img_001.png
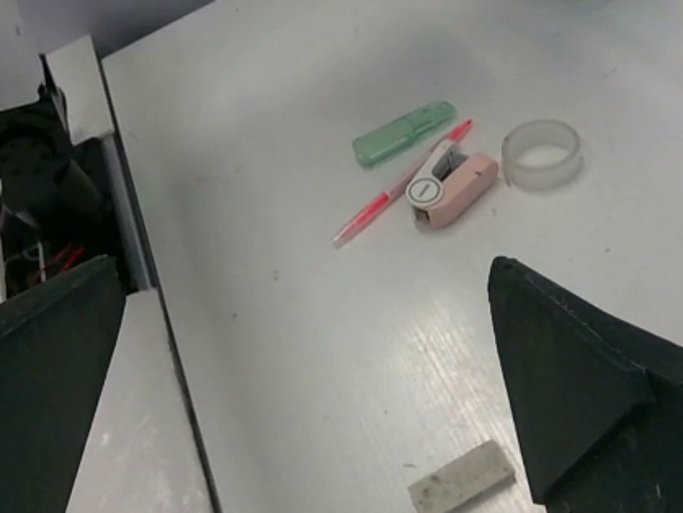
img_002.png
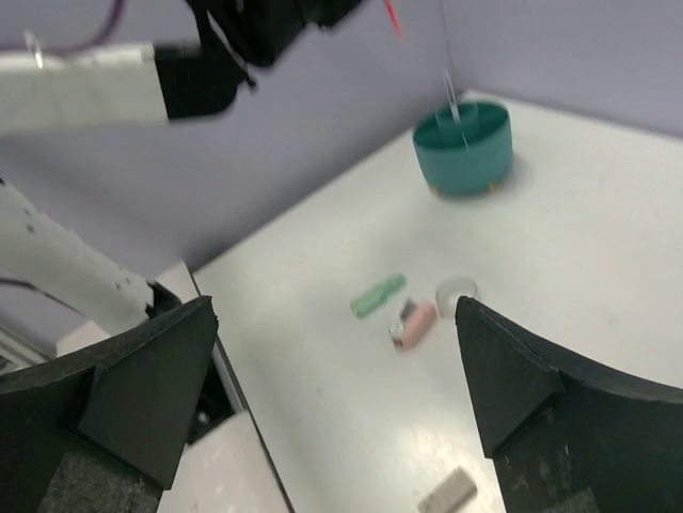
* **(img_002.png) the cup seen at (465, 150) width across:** 5.5 inches
